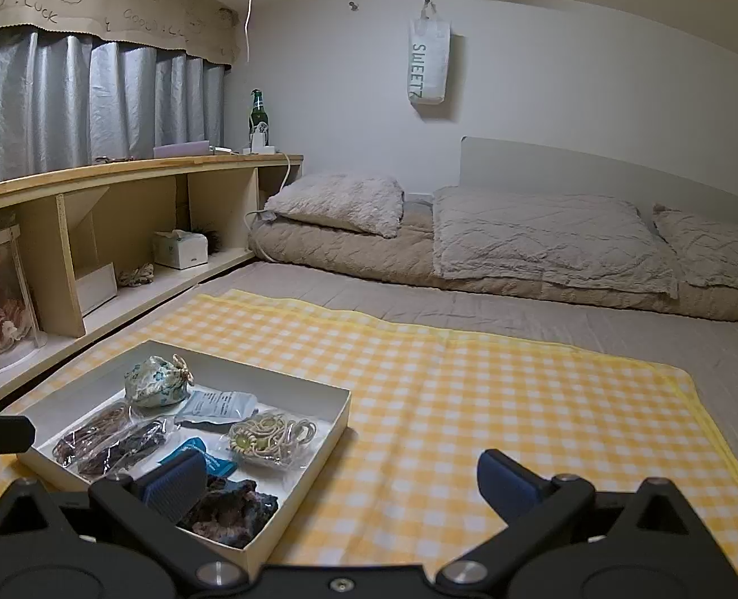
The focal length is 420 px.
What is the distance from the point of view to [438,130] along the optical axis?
1334mm

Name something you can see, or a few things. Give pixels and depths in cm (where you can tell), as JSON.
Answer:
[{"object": "blue-patterned fabric pouch", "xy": [156, 381], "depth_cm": 45.9}, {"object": "dark crocheted scrunchie", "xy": [229, 507], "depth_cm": 29.0}, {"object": "yellow checked cloth", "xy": [478, 397], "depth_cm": 56.9}, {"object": "shallow white box", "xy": [246, 372], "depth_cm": 52.0}, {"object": "low wooden shelf", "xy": [71, 223]}]

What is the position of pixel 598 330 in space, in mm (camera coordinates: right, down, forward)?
(509, 55, 830)

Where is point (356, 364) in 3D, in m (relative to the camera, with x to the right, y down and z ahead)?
(-0.019, 0.103, 0.663)

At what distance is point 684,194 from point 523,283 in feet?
2.736

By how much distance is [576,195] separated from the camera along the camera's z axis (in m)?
1.230

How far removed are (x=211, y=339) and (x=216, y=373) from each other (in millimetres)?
173

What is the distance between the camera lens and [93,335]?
616 millimetres

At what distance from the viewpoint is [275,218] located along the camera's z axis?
118.4cm

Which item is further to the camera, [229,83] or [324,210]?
[229,83]

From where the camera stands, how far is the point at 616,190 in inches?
48.60

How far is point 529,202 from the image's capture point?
1.177 metres

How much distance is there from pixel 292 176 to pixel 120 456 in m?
1.274

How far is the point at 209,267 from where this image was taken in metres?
1.003

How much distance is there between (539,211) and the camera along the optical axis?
1.137 metres

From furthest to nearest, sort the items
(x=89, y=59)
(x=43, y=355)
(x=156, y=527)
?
(x=89, y=59)
(x=43, y=355)
(x=156, y=527)

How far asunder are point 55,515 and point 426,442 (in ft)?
1.482

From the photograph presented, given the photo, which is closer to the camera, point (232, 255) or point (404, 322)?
point (404, 322)
